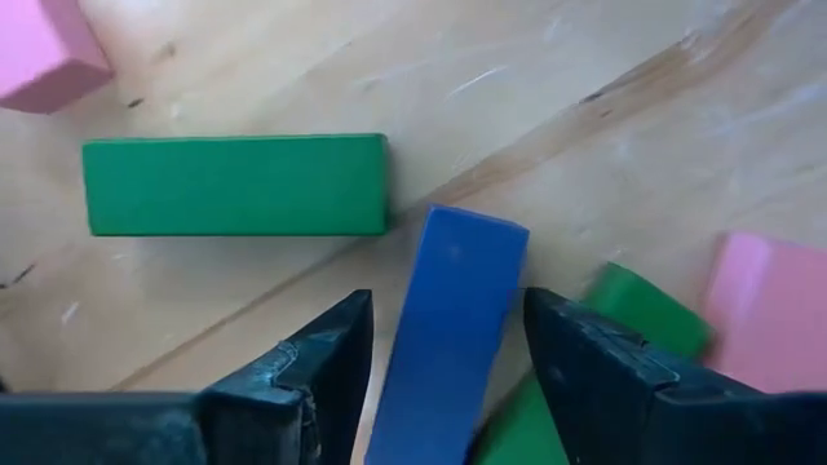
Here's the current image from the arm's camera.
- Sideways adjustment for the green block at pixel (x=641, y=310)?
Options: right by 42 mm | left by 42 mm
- right by 42 mm
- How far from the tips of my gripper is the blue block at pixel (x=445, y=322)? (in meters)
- 0.015 m
